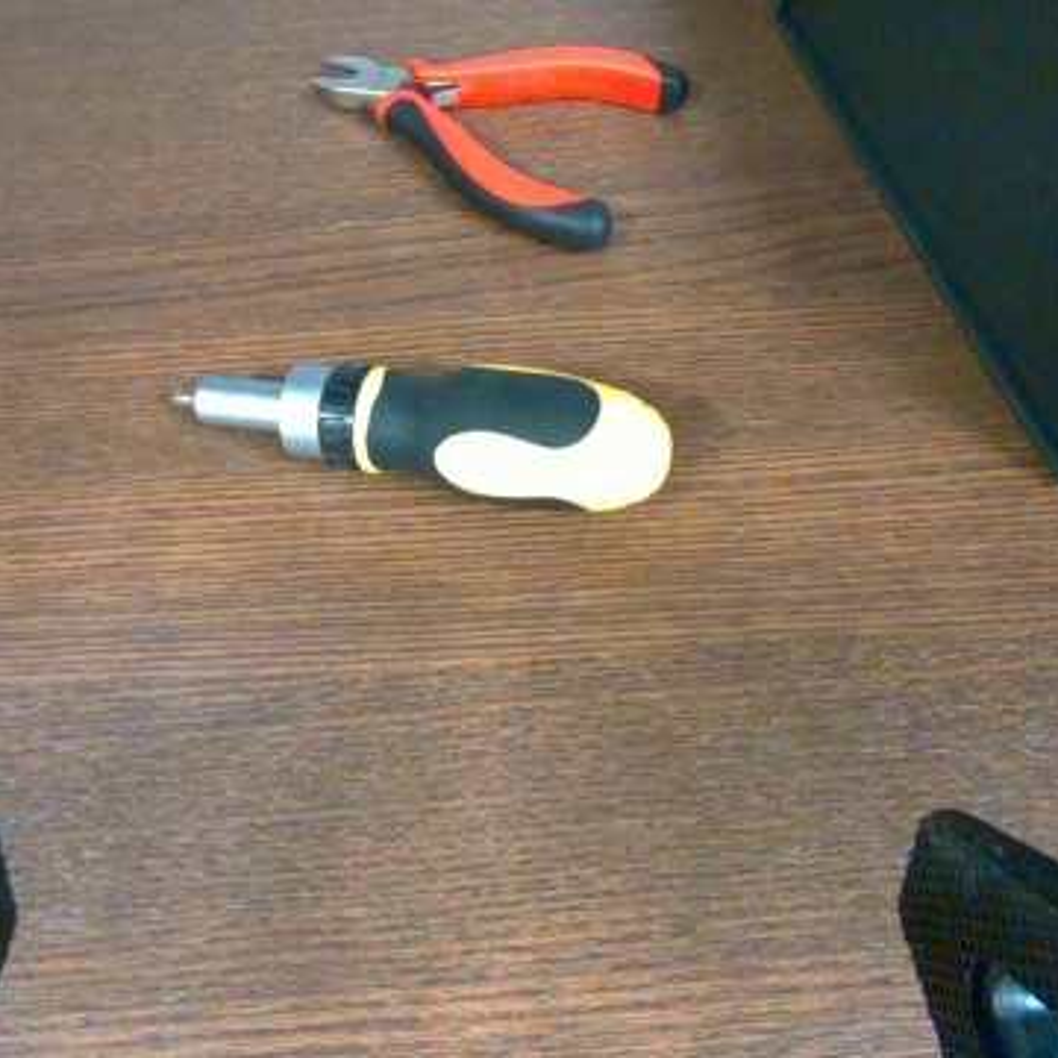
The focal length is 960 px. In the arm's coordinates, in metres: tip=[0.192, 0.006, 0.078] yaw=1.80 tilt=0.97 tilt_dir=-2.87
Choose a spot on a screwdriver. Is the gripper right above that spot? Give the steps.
Screwdriver: pixel (515, 436)
Going straight down, the gripper lands at: (492, 960)
Offset right in the picture ≈ 0.006 m
Offset up in the picture ≈ 0.096 m
Picture right, in the arm's axes = (cos(yaw), sin(yaw)) = (cos(1.80), sin(1.80)) = (-0.227, 0.974)
Picture up, in the arm's axes = (-sin(yaw), cos(yaw)) = (-0.974, -0.227)
Move = offset right × picture right + offset up × picture up = 0.006 × (-0.227, 0.974) + 0.096 × (-0.974, -0.227) = (-0.095, -0.016) m
Target = tip + move = (0.192, 0.006) + (-0.095, -0.016) = (0.097, -0.010) m
Distance to move = √((-0.095)² + (-0.016)²) = 0.096 m
Lined up (within 0.02 m)? 0.096 ≥ 0.02, so no
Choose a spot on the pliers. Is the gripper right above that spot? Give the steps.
Pliers: pixel (609, 74)
Going straight down, the gripper lands at: (492, 960)
Offset right in the picture ≈ 0.036 m
Offset up in the picture ≈ 0.235 m
Picture right, in the arm's axes = (cos(yaw), sin(yaw)) = (cos(1.80), sin(1.80)) = (-0.227, 0.974)
Picture up, in the arm's axes = (-sin(yaw), cos(yaw)) = (-0.974, -0.227)
Move = offset right × picture right + offset up × picture up = 0.036 × (-0.227, 0.974) + 0.235 × (-0.974, -0.227) = (-0.237, -0.018) m
Target = tip + move = (0.192, 0.006) + (-0.237, -0.018) = (-0.045, -0.012) m
Distance to move = √((-0.237)² + (-0.018)²) = 0.238 m
Lined up (within 0.02 m)? 0.238 ≥ 0.02, so no
